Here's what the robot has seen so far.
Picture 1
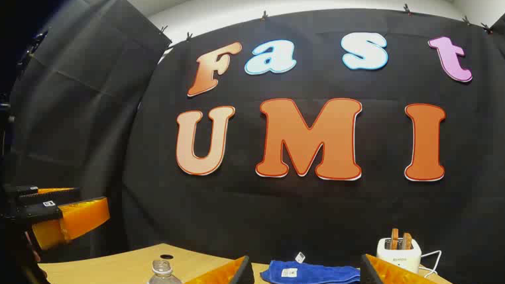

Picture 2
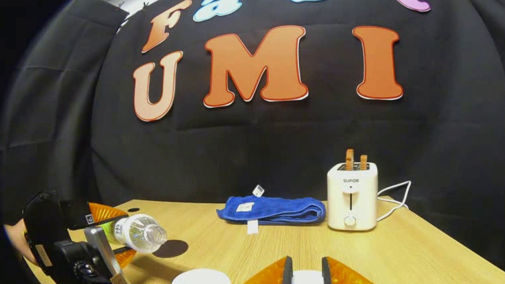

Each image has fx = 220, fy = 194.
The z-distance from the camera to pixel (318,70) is 23.8 inches.
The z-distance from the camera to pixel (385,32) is 19.9 inches.
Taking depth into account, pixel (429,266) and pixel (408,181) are 16.6 inches apart.
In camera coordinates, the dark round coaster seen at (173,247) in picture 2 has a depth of 16.6 inches.
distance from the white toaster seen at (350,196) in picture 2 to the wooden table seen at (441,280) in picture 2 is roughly 11.0 inches
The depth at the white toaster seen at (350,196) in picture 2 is 15.9 inches.
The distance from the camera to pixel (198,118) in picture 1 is 35.3 inches.
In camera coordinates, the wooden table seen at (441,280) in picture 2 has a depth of 5.8 inches.
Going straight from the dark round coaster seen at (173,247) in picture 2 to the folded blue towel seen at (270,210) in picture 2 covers 11.5 inches.
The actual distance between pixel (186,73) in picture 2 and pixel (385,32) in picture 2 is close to 28.6 inches.
